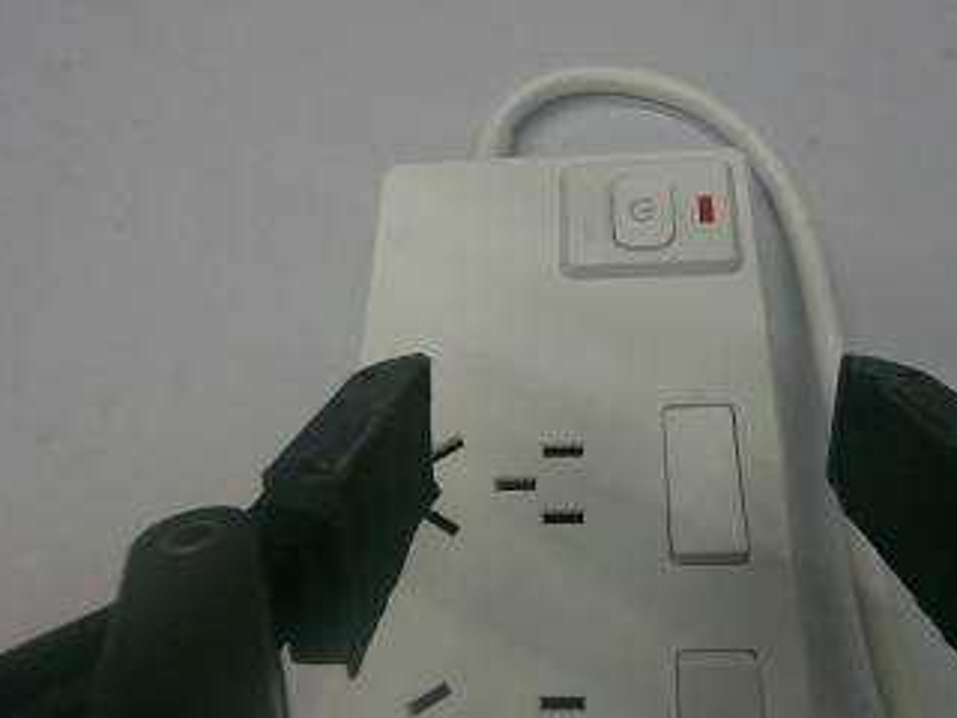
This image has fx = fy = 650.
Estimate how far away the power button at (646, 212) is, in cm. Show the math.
Actual size ~ 1.2 cm
Edge pixels: (614, 212), (671, 212)
Size in the image = 671 - 614 = 57 px
Distance = focal length * actual size / size in the image = 650 * 1.2 / 57 = 13.7 cm
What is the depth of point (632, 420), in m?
0.128
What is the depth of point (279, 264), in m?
0.175
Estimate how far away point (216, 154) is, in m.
0.190
